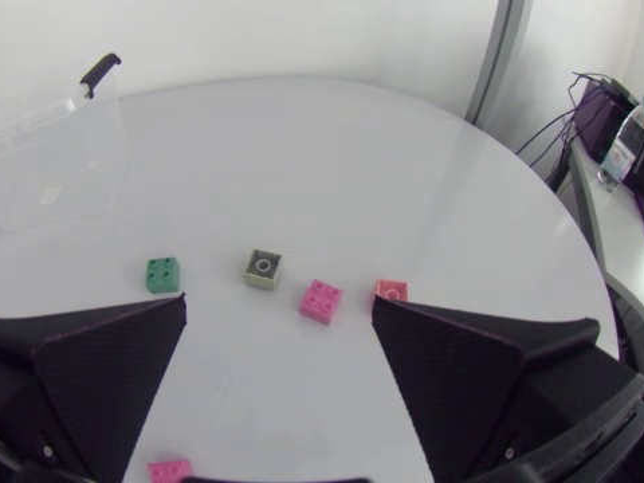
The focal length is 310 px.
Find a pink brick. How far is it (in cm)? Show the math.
Pixel: (324, 295)
Opposite edges: (312, 317), (329, 285)
Span in pixels = √((329 − 312)² + (317 − 285)²) = 36 px
Physical span ≈ 3.4 cm
Depth = focal length × physical span / span in pixels = 310 × 3.4 / 36 = 29.3 cm
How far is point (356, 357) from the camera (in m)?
0.255
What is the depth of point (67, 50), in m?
0.487
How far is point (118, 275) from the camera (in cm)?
30.6
